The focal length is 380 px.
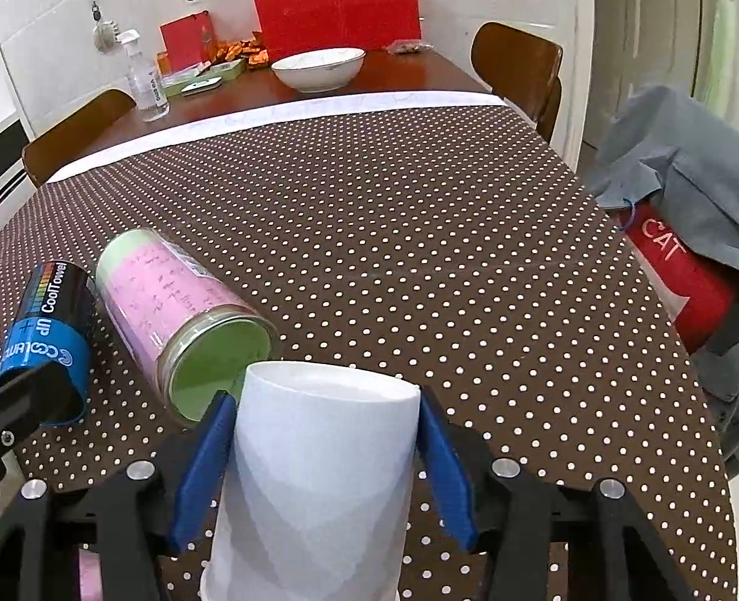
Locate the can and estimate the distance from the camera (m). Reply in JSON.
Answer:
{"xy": [46, 338], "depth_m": 0.169}

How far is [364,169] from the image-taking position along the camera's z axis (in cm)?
36.7

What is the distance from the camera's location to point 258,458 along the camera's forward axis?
90 mm

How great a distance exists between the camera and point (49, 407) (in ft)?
0.312

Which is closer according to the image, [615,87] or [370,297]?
[370,297]

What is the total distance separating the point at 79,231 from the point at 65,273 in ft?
0.683

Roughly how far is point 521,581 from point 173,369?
0.152 metres

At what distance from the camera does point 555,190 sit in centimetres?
32.4

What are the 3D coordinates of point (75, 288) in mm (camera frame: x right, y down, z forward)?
(-209, -9, 215)

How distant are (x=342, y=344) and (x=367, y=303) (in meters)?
0.035

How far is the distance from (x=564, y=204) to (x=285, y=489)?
1.069ft

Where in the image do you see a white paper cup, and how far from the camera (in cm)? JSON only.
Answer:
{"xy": [311, 510], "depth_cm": 8.4}

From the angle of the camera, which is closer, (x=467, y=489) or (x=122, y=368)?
(x=467, y=489)

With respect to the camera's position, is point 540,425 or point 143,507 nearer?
point 143,507

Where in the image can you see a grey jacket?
(725, 204)

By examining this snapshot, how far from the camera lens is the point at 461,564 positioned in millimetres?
137

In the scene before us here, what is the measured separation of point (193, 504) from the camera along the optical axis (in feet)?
0.220

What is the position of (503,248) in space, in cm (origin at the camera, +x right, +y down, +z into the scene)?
(10.1, -3.8, 27.3)

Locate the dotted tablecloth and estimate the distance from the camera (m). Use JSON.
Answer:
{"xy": [383, 227], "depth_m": 0.297}

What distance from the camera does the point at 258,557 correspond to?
84mm

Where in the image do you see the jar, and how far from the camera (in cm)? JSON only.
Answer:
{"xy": [185, 320], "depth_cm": 15.9}

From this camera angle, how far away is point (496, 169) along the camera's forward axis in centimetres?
35.3
